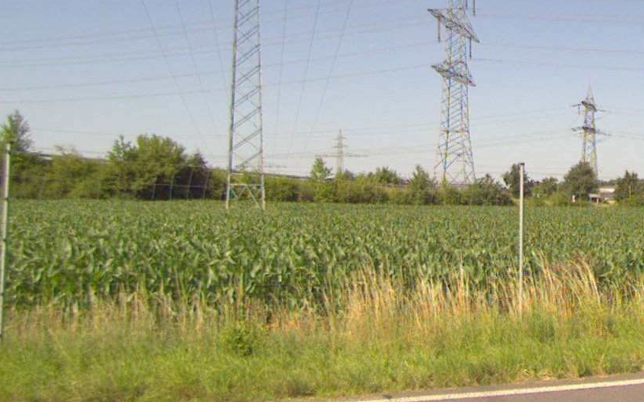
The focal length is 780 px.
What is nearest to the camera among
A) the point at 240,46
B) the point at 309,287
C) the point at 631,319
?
the point at 631,319

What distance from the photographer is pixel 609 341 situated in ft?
24.6

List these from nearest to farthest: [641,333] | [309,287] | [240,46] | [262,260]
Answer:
1. [641,333]
2. [309,287]
3. [262,260]
4. [240,46]

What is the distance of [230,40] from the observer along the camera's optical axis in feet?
246

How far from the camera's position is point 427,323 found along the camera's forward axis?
26.0ft

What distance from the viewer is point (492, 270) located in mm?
12623

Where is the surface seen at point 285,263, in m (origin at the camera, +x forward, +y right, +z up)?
(13.58, -0.56, -1.02)

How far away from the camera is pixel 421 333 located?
25.2 feet

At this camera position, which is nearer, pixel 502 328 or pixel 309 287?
pixel 502 328

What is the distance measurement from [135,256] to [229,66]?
63695 mm

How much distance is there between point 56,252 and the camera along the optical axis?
544 inches

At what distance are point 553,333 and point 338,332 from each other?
223 cm

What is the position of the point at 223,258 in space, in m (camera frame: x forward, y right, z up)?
(12.04, -1.38, -0.82)

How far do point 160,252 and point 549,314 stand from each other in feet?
26.3

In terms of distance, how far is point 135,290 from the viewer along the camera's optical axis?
13.4m

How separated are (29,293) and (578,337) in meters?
7.29

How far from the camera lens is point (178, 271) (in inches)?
469

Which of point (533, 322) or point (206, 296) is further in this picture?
point (206, 296)

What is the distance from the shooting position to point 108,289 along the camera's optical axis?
11.9 meters

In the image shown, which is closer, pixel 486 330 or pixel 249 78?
pixel 486 330

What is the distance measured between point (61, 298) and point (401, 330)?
304 inches

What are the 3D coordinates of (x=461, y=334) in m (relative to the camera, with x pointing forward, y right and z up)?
(7.64, 1.39, -1.28)

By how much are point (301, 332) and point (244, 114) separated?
68.5m
